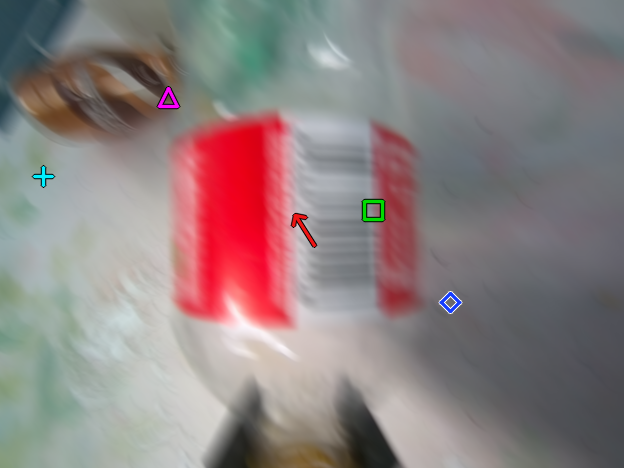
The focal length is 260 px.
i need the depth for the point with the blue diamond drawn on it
Close to 5.8 inches.
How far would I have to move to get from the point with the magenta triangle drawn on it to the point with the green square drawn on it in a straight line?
Best guess: 9.5 inches.
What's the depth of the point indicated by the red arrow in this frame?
That's 2.6 inches.
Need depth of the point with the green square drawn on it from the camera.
Roughly 2.8 inches from the viewpoint.
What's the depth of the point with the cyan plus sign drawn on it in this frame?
I'd estimate 11.1 inches.
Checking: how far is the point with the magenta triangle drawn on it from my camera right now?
It's 9.2 inches away.
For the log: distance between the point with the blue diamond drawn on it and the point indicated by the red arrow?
roughly 4.7 inches
